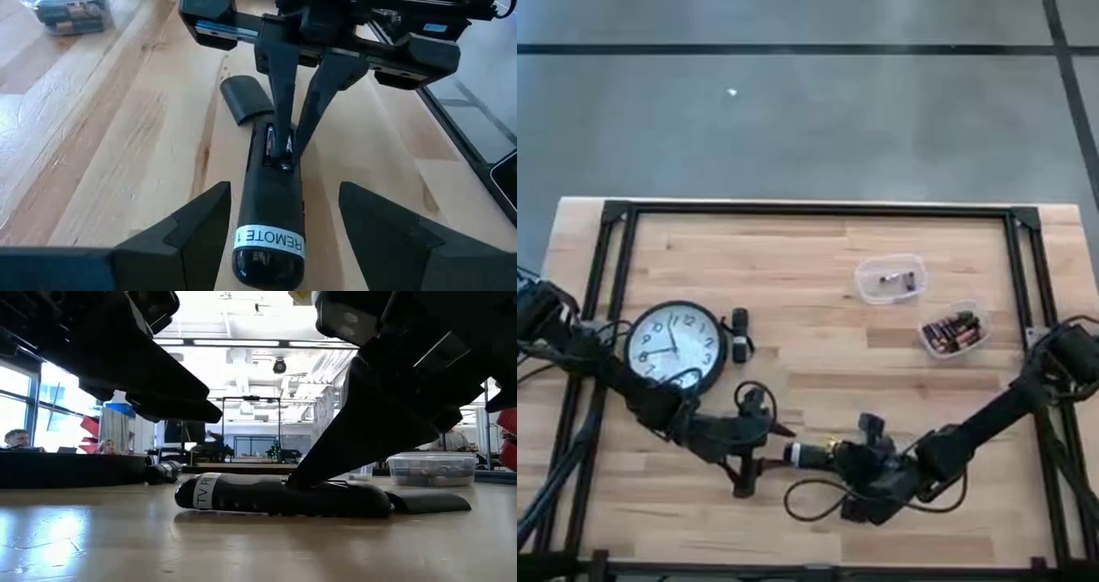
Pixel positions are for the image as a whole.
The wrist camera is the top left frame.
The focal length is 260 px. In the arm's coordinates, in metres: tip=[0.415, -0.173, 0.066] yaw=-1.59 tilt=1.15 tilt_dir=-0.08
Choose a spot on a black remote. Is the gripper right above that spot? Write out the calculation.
Black remote: pixel (270, 205)
Going straight down, the gripper lands at: (271, 236)
Error right in the picture: about 0.001 m
Error up in the picture: about 0.020 m
Picture right, in the arm's axes = (cos(yaw), sin(yaw)) = (cos(-1.59), sin(-1.59)) = (-0.019, -1.000)
Picture up, in the arm's axes = (-sin(yaw), cos(yaw)) = (1.000, -0.019)
Move = error right * picture right + error up * picture up = 0.001 * (-0.019, -1.000) + 0.020 * (1.000, -0.019) = (0.020, -0.001) m
New position = tip + move = (0.415, -0.173) + (0.020, -0.001) = (0.435, -0.174) m
Length of the move = sqrt(0.020^2 + (-0.001)^2) = 0.02002 m
Lined up (within 0.02 m)? 0.02002 >= 0.02, so no
